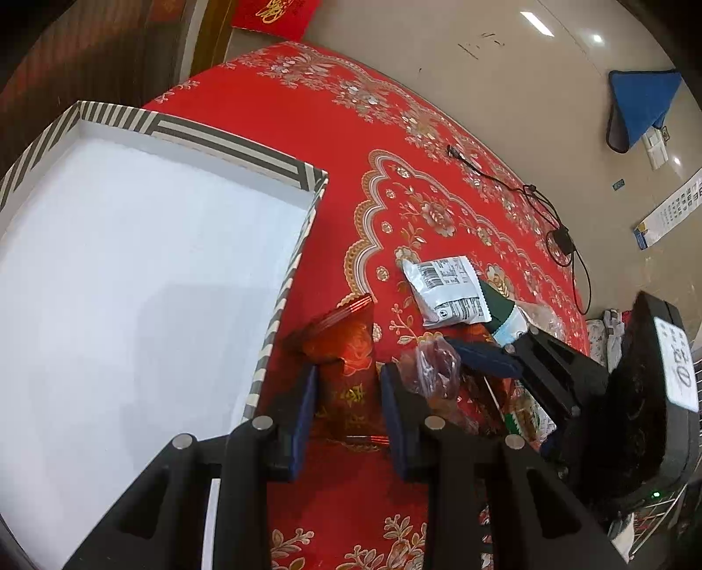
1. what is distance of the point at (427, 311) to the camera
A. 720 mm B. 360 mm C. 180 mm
C. 180 mm
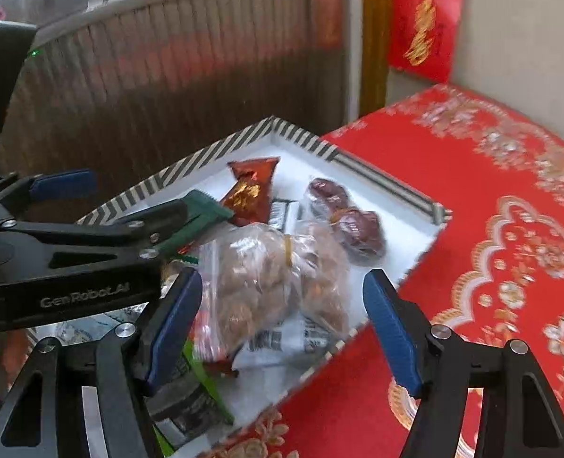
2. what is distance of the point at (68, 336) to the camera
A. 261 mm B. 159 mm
B. 159 mm
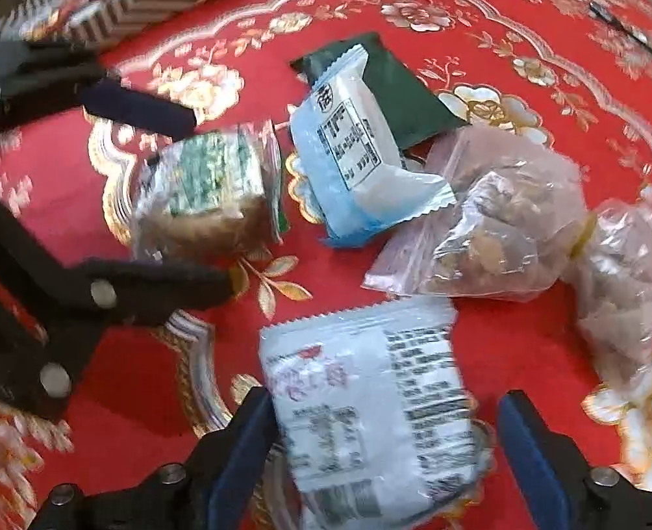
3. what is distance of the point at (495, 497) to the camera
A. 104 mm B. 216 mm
A. 104 mm
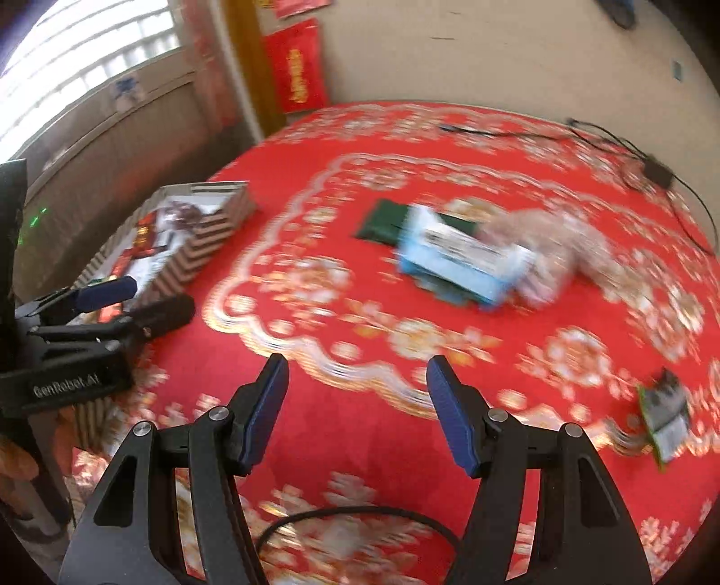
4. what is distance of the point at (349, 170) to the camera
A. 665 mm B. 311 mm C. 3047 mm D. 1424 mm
B. 311 mm
